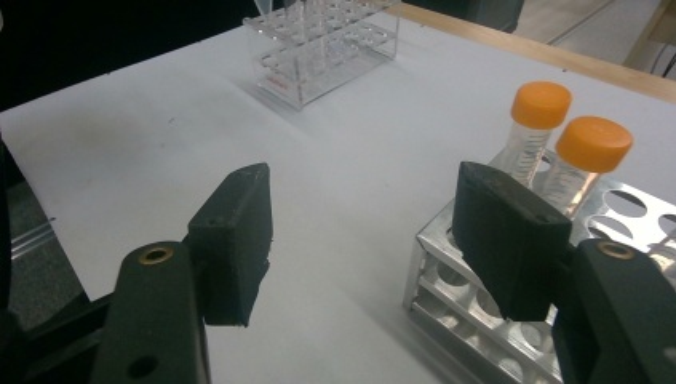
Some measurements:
Looking at this photo, what's the depth of the spot at pixel 566,362? (in centimeters) Format: JSON
=> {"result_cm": 7.0}
From the camera, how far is the metal rack @ 481,312? (in centimeters) Format: JSON
=> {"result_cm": 16.6}
Determine whether the spot at pixel 45,244 is positioned farther from the camera than the spot at pixel 176,253. Format: JSON
=> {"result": true}
Is it the spot at pixel 513,352 or the spot at pixel 288,151 that's farther from the camera? Format: JSON
=> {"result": "spot at pixel 288,151"}
How much is the distance from the spot at pixel 401,82 to the metal rack @ 481,312? (in centimeters) Format: JSON
=> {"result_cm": 28.9}
Compute the depth of the spot at pixel 302,68 in camera coordinates. (in centimeters) Format: JSON
=> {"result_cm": 33.8}
